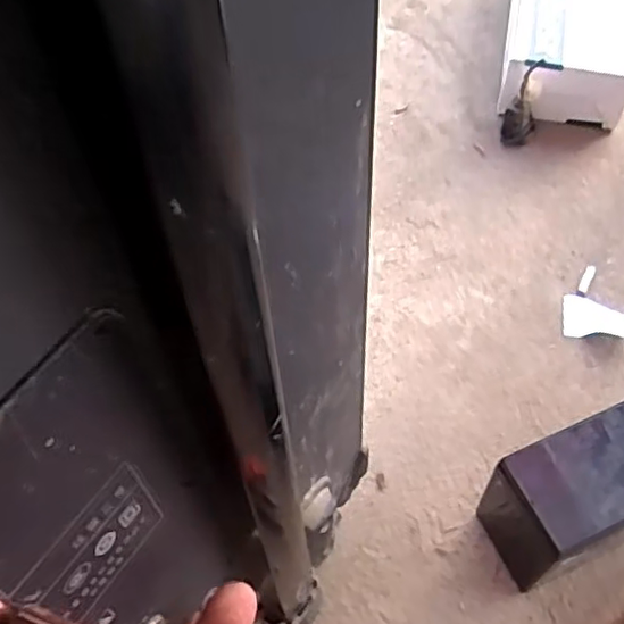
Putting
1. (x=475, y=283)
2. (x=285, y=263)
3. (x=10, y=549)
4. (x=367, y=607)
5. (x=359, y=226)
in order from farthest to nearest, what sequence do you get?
(x=475, y=283)
(x=367, y=607)
(x=359, y=226)
(x=285, y=263)
(x=10, y=549)

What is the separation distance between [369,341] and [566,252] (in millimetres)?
181

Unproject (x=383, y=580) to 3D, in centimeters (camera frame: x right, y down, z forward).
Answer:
(4.6, 17.3, 45.8)

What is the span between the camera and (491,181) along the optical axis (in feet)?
2.07

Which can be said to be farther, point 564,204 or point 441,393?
point 564,204

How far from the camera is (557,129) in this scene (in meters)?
0.66

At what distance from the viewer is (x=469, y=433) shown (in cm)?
50.9

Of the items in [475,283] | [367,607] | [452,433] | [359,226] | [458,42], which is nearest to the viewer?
[359,226]

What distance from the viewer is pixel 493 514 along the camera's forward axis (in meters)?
0.46

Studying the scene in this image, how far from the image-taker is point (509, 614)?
44.3cm

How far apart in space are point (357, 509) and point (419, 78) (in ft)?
1.38

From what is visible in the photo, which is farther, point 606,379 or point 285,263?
point 606,379

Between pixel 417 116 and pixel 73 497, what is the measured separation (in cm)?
56.9

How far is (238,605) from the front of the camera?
0.24 m

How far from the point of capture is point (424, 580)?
0.45 m

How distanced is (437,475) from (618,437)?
0.13 m

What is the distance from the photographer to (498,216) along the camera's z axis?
610 mm

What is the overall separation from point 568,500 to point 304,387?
7.46 inches

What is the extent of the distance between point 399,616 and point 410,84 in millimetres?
480

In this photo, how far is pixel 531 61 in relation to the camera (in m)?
0.61

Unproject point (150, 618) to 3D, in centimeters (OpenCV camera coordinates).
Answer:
(-5.3, 10.2, 24.2)

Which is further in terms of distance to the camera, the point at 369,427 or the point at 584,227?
the point at 584,227

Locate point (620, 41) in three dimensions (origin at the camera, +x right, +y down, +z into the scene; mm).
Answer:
(264, -231, 623)
